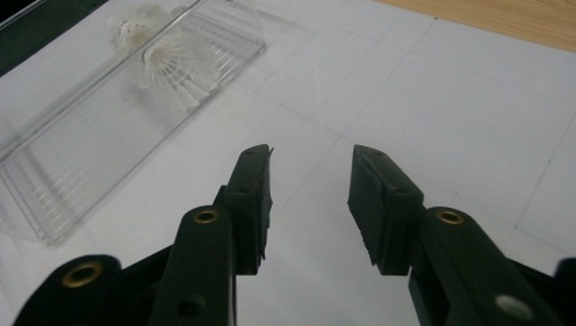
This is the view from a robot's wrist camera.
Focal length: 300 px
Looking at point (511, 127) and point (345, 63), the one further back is point (345, 63).
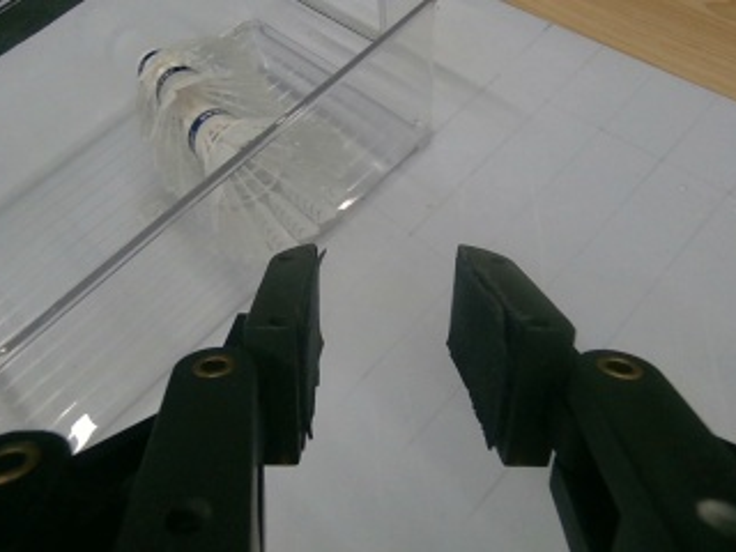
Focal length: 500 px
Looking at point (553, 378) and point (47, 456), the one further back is point (553, 378).
